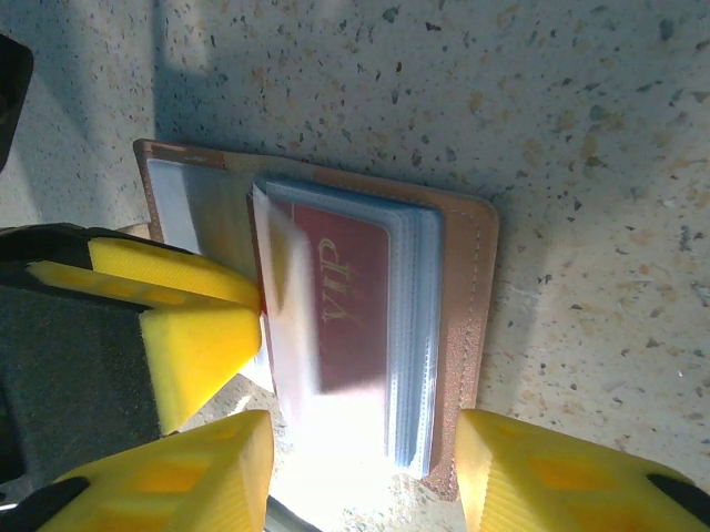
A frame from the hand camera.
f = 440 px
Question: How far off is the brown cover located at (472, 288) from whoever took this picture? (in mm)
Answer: The camera is 113 millimeters from the brown cover located at (472, 288).

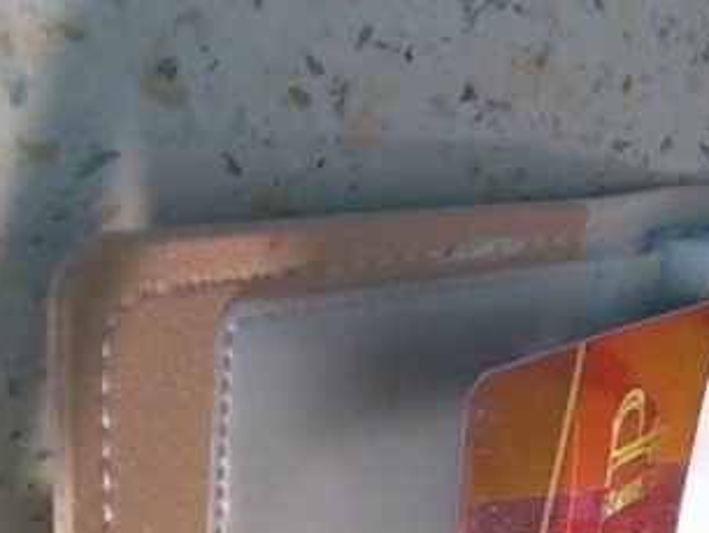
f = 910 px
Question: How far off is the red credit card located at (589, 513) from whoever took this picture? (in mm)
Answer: The camera is 103 millimeters from the red credit card located at (589, 513).

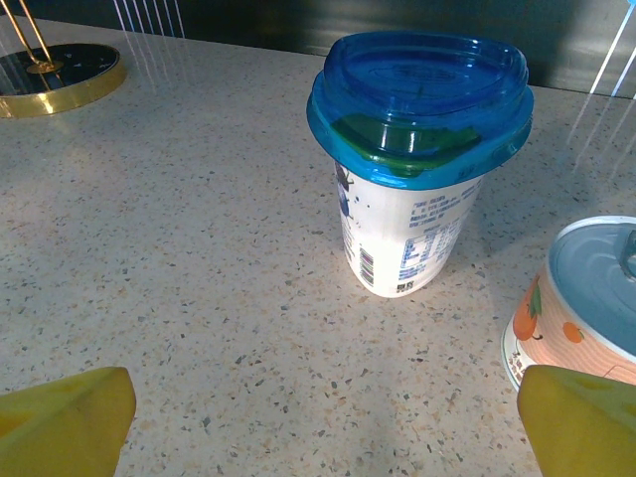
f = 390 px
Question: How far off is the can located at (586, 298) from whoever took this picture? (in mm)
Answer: The camera is 138 millimeters from the can located at (586, 298).

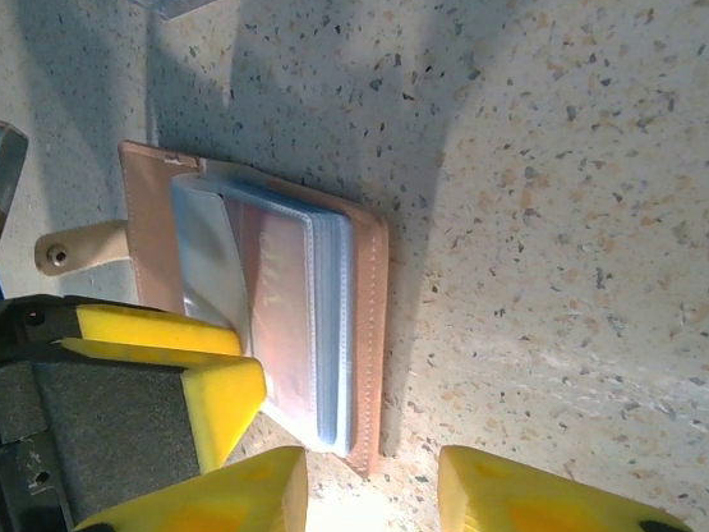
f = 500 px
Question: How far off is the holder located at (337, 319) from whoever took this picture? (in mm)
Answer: The camera is 164 millimeters from the holder located at (337, 319).

